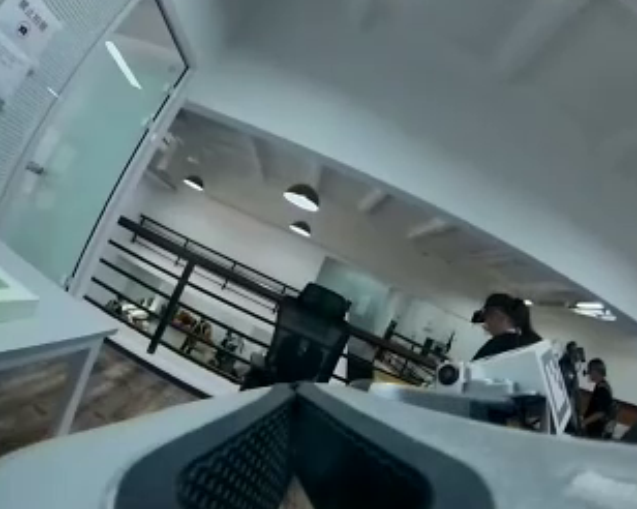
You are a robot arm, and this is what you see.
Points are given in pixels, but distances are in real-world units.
dist the point at column 466, row 205 to the point at column 336, row 1? Answer: 6.5 feet
Need depth of the point at column 441, row 83 from the camera. Answer: 8.0 feet
I'm wondering how far the point at column 226, row 102 is from the point at column 178, row 363. Answer: 6.8 feet
Estimate the camera's range to the point at column 466, row 205. Answer: 7.8 feet
Checking: how far is the point at column 178, row 363 from my camera right now? Answer: 7.3 feet
Please report the distance between the lens and the point at column 226, row 102. Answer: 7.3 feet
